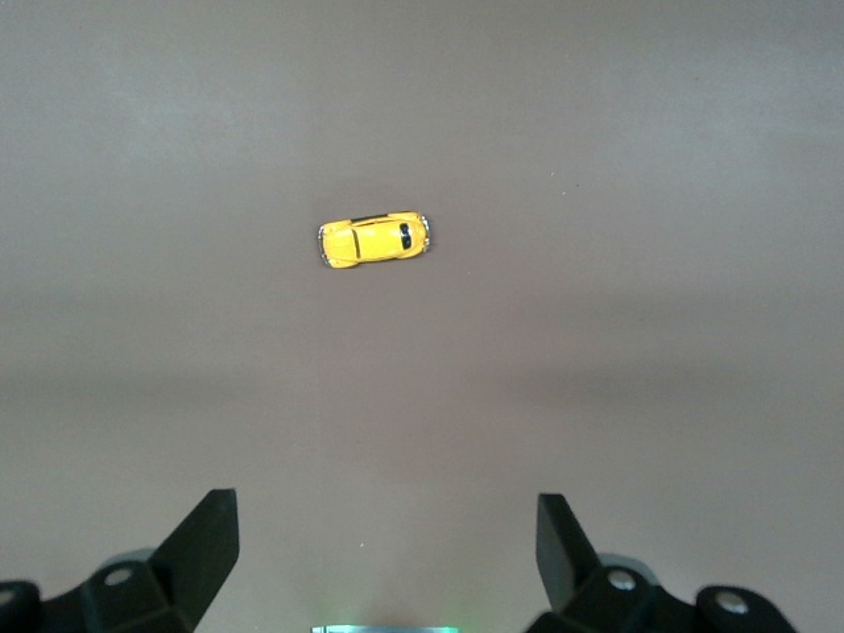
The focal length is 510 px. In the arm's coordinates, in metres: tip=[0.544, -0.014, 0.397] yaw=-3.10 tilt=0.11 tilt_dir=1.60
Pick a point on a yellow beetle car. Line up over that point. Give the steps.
Yellow beetle car: pixel (393, 236)
Going straight down, the gripper lands at: (411, 290)
Error right in the image ≈ -0.016 m
Error up in the image ≈ 0.060 m
Image right, in the arm's axes = (cos(yaw), sin(yaw)) = (cos(-3.10), sin(-3.10)) = (-0.999, -0.042)
Image up, in the arm's axes = (-sin(yaw), cos(yaw)) = (0.042, -0.999)
Move = error right · image right + error up · image up = -0.016 · (-0.999, -0.042) + 0.060 · (0.042, -0.999) = (0.019, -0.059) m
Target = tip + move = (0.544, -0.014) + (0.019, -0.059) = (0.563, -0.073) m
Length of the move = √(0.019² + (-0.059)²) = 0.062 m
Lined up to begin with (within 0.02 m)? 0.062 ≥ 0.02, so no
